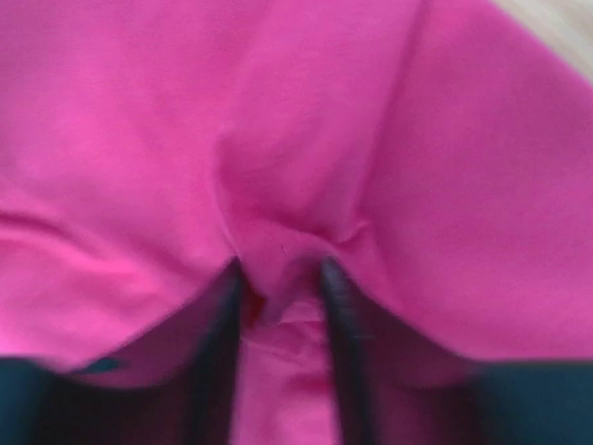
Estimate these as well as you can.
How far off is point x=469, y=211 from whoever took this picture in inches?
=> 6.2
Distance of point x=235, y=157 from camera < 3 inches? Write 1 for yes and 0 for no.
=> 0
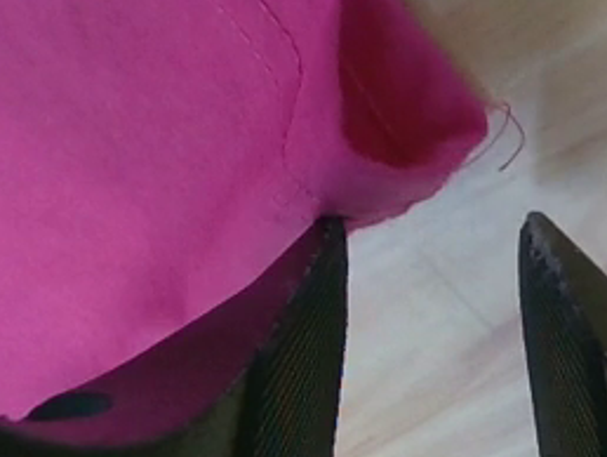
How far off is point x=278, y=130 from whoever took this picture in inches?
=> 6.3
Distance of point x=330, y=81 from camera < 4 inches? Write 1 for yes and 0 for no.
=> 0
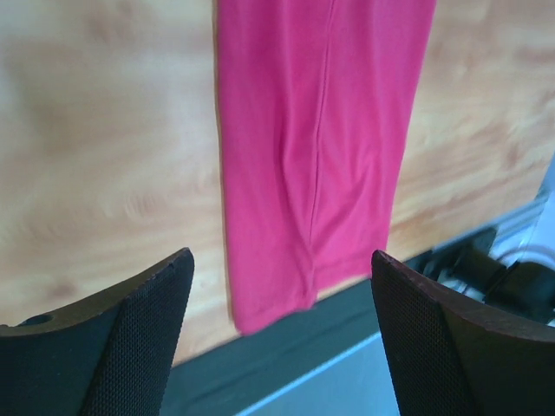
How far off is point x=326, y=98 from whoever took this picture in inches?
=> 10.4
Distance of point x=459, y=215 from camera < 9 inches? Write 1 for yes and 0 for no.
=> 0
